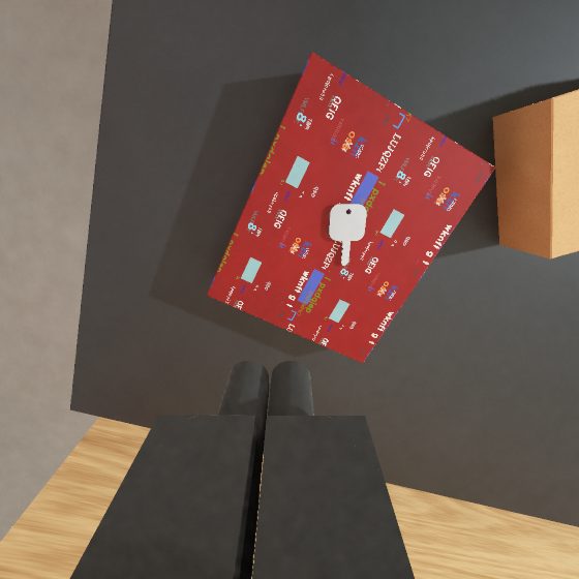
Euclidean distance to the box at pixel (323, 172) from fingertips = 6.6 in
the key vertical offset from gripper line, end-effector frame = Up: 1.1 in
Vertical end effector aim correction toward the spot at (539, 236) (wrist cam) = Up
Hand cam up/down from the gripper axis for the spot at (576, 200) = Up
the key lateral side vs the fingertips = Right
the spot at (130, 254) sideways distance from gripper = Left: 5.6 in
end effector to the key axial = 5.7 in
